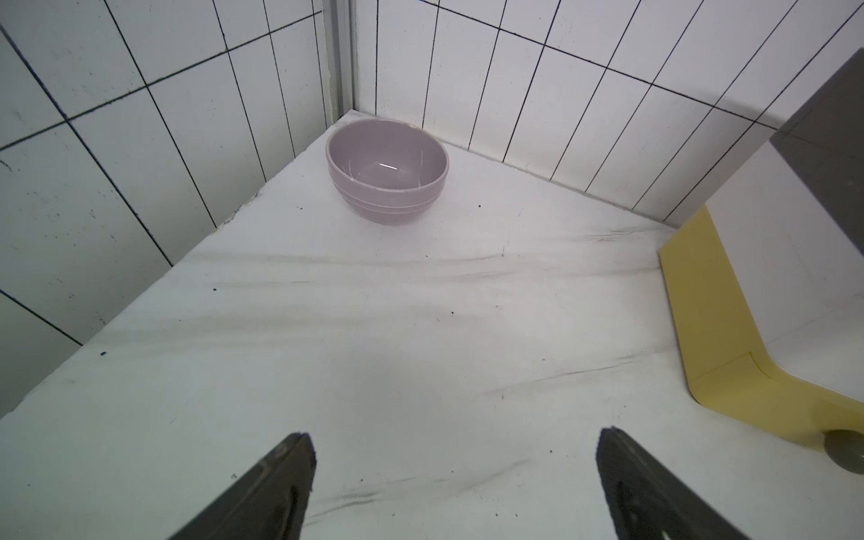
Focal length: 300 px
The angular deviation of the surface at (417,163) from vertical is 24°.
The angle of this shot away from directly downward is 40°.
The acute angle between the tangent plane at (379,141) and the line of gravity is 27°.
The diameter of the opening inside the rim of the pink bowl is 11 centimetres.
